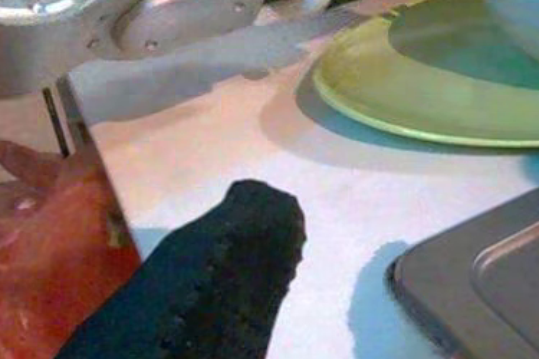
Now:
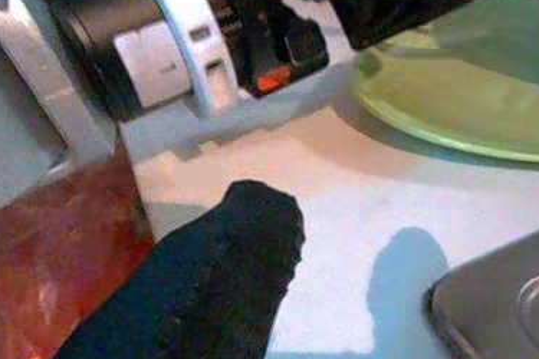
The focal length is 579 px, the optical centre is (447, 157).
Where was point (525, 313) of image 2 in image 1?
[480, 280]
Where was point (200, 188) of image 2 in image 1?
[169, 185]
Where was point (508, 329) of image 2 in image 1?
[464, 294]
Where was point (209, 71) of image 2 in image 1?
moved
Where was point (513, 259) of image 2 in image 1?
[469, 233]
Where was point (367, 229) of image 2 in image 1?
[331, 213]
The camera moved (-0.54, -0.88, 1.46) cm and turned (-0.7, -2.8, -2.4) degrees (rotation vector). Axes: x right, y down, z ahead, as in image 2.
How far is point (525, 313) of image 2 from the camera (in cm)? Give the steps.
In image 1: (480, 280)
Lens distortion: small
With the camera's turn undone = (480, 280) rotated by (0.7, 2.8, 2.4) degrees = (503, 275)
Parallax in y = 275 - 313 = -38 px
Pixels from centre = 275 - 157 = 118 px
Depth = (focal length × move down - pixels from centre × move ahead) / parallax = (579 × (-0.88) - 118 × 1.46) / (-38) = (-509.52 - 172.28) / (-38) = -681.8 / (-38) = 17.9 cm
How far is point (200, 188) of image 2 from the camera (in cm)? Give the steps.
In image 1: (169, 185)
Lens distortion: small
With the camera's turn undone = (169, 185) rotated by (0.7, 2.8, 2.4) degrees = (202, 167)
Parallax in y = 167 - 188 = -21 px
Pixels from centre = 167 - 157 = 10 px
Depth = (focal length × move down - pixels from centre × move ahead) / parallax = (579 × (-0.88) - 10 × 1.46) / (-21) = (-509.52 - 14.6) / (-21) = -524.12 / (-21) = 25.0 cm
